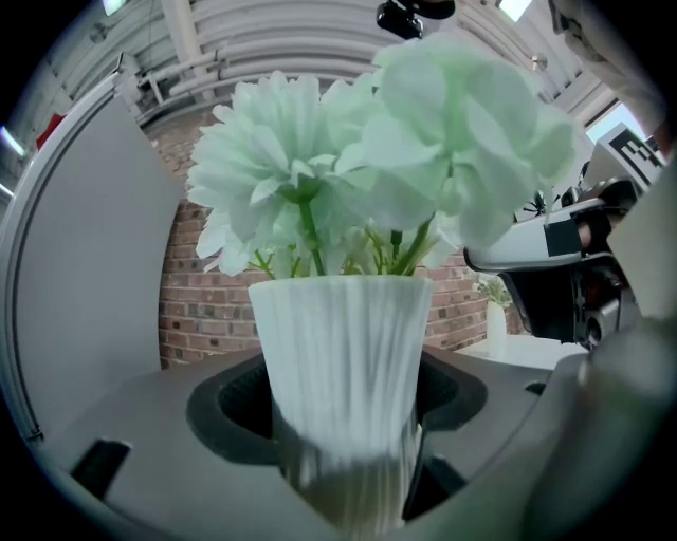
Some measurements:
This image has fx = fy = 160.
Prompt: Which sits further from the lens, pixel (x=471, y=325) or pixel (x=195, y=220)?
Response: pixel (x=471, y=325)

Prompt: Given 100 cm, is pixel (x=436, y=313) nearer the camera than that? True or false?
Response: True.

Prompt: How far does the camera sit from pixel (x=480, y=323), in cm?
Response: 62.3

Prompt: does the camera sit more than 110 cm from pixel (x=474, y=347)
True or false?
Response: False.

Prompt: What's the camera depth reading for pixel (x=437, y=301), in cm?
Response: 61.0

